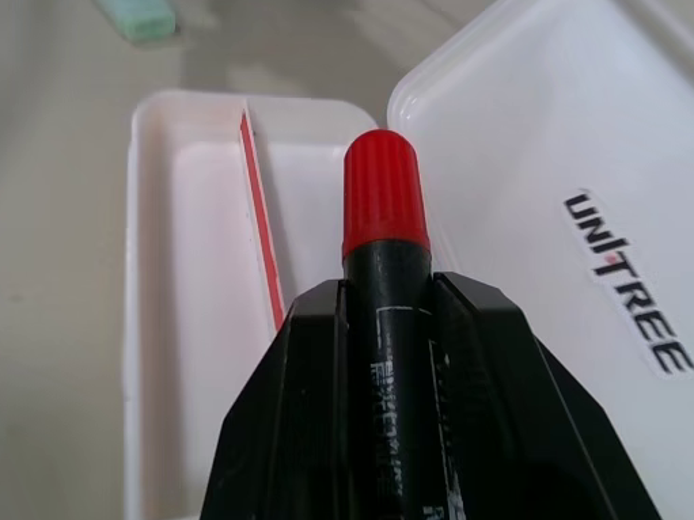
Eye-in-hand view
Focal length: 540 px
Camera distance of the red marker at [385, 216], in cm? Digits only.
10.3
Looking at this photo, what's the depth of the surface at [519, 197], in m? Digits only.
0.177
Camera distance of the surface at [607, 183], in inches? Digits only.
6.3
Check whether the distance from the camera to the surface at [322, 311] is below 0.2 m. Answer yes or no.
yes
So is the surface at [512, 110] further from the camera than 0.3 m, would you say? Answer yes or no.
no
